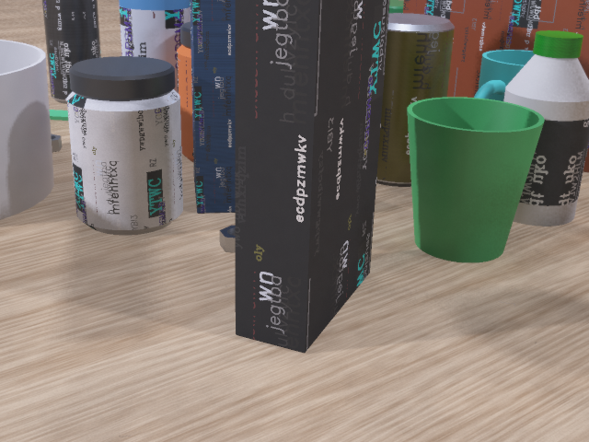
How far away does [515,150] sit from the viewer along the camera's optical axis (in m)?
0.44

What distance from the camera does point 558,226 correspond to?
1.755ft

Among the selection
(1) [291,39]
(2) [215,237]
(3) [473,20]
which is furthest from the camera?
(3) [473,20]

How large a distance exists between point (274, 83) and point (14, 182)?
0.849 ft

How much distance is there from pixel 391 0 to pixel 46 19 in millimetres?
370

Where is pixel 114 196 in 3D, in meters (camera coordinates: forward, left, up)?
(0.483, 0.112, 0.015)

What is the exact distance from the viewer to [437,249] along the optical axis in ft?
1.57

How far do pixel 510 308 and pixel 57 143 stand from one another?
40.4cm

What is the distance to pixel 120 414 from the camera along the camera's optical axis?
1.081 feet

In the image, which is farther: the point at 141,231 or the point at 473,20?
the point at 473,20

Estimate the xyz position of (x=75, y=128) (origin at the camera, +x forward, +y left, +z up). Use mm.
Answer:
(478, 134, 57)

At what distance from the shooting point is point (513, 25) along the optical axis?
2.090 feet

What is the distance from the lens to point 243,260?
37.2 cm

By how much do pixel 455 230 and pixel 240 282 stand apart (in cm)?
15.3

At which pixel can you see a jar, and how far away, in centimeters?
[125, 144], 47.1 centimeters

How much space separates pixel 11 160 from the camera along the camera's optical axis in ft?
1.68

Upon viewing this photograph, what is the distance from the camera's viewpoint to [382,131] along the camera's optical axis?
0.58m

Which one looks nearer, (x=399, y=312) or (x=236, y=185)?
(x=236, y=185)
